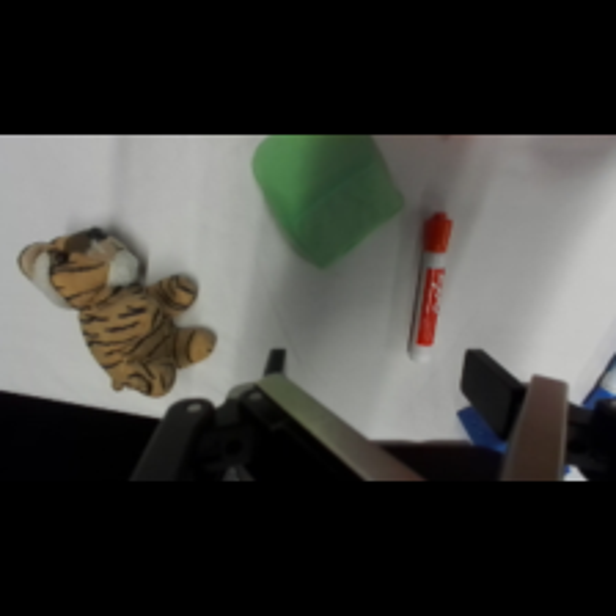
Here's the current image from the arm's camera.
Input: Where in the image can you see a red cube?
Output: I can't spot any red cube.
Input: Where along the depth axis is the spot at pixel column 375, row 306, counting from the camera, in cm? No need to be exact.
Output: About 29 cm.
Input: Where along the depth axis is the pen, counting from the camera, in cm? No need to be exact.
Output: Looks like 27 cm.
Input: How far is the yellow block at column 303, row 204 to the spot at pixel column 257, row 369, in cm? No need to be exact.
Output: I don't see a yellow block.
Input: Locate a tiger toy with one point.
Output: column 116, row 309
Input: Need depth of the spot at pixel column 496, row 328 from the camera. (Unit: cm) No need to be exact.
Output: That's 29 cm.
